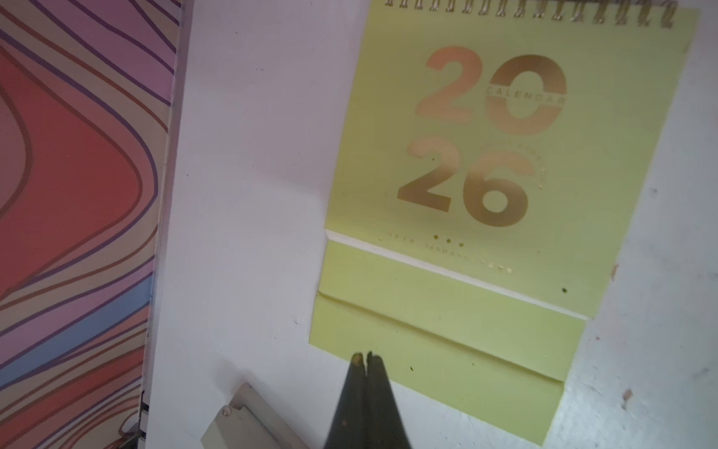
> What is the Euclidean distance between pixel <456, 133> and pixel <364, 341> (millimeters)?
Approximately 131 mm.
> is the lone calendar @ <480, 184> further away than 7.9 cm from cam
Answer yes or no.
Yes.
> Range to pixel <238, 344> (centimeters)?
Approximately 22.1 cm.
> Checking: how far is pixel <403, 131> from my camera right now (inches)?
Approximately 6.0 in.
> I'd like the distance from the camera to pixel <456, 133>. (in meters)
Approximately 0.145 m.
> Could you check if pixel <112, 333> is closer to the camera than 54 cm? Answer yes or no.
Yes.
